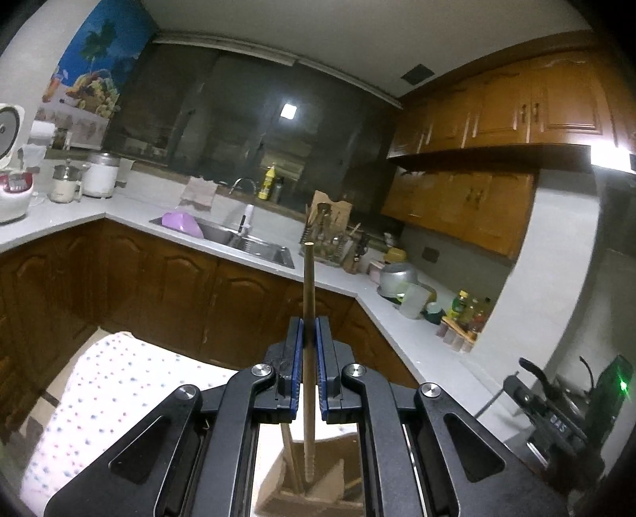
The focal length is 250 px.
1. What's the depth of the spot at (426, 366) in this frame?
70 cm
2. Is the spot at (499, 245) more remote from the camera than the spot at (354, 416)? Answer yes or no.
yes
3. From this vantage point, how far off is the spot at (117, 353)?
36 cm
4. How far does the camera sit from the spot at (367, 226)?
189 cm
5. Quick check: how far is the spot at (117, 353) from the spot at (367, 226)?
182 cm
